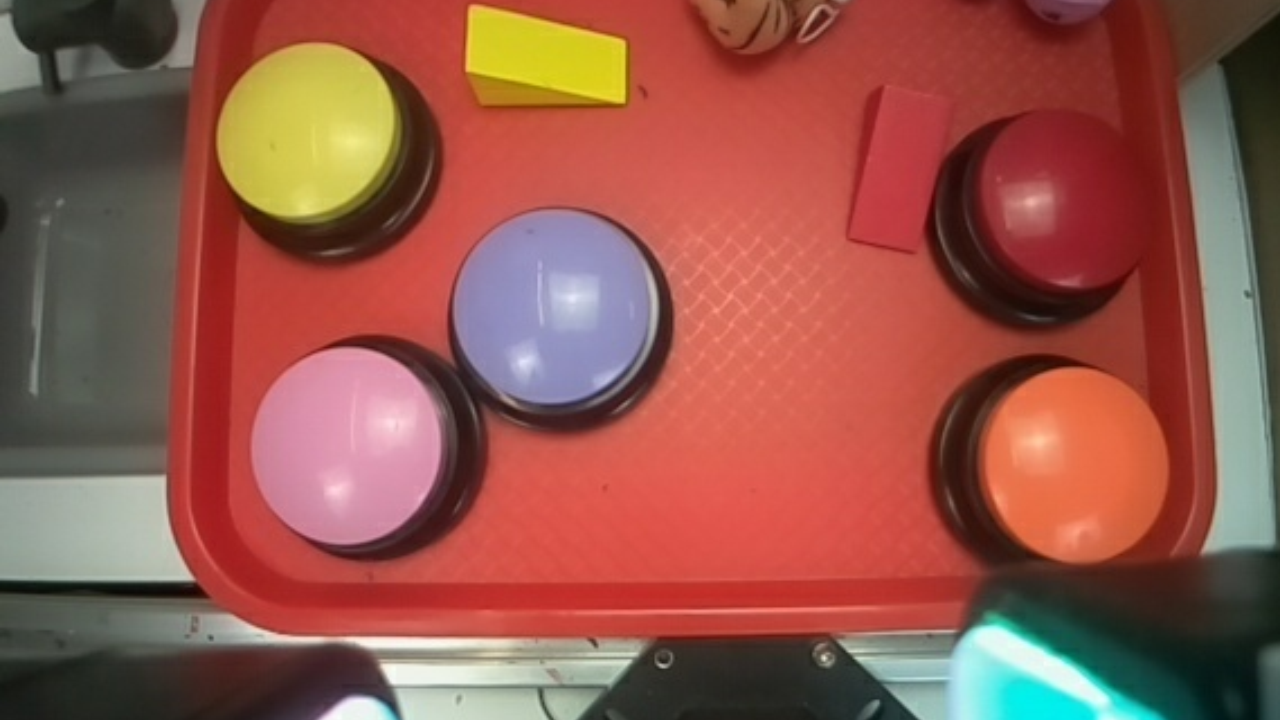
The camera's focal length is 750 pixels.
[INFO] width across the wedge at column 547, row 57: 1.3 inches
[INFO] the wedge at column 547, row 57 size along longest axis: 2.5 inches
